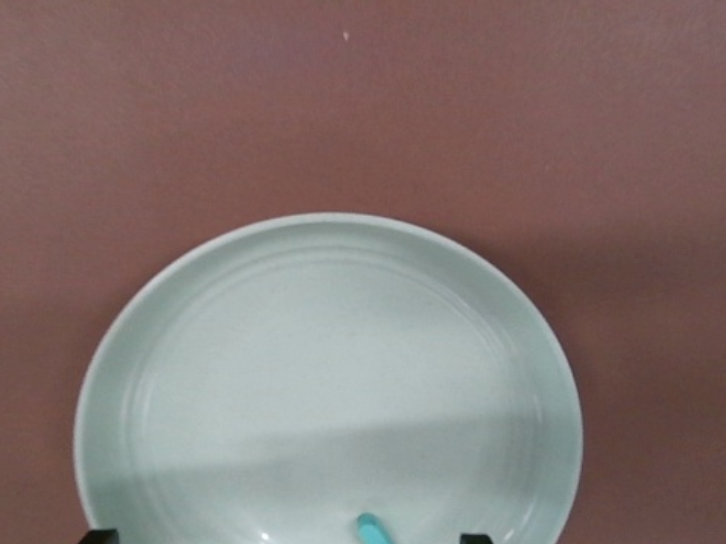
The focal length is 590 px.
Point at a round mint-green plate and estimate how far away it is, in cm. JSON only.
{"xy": [192, 362], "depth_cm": 23.8}
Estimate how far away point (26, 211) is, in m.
0.23
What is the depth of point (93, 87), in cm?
21.4
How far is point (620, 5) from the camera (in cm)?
20.8
